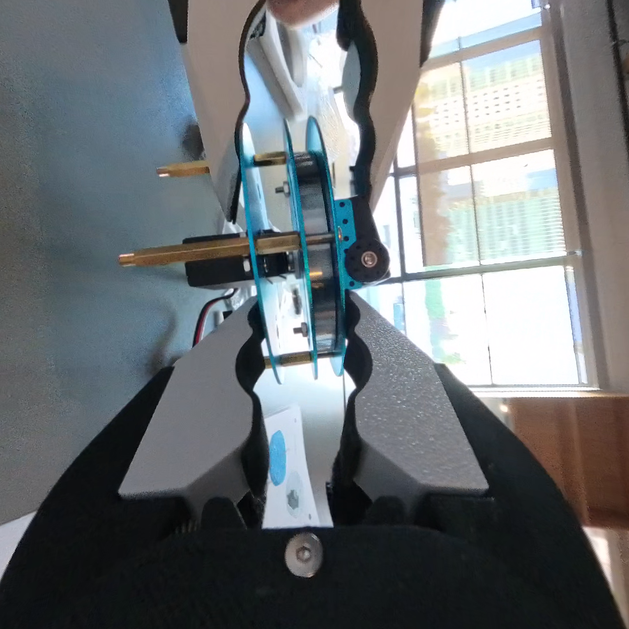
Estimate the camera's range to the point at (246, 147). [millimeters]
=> ~138 millimeters
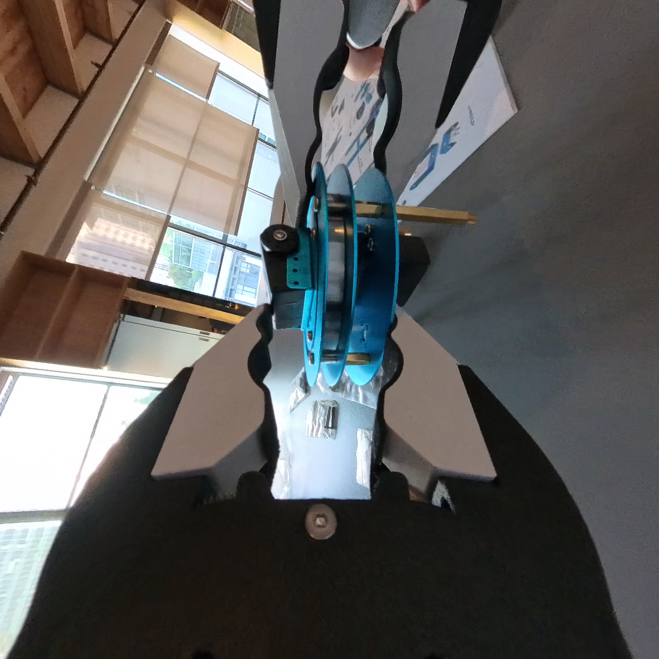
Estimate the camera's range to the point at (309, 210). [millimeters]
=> ~140 millimeters
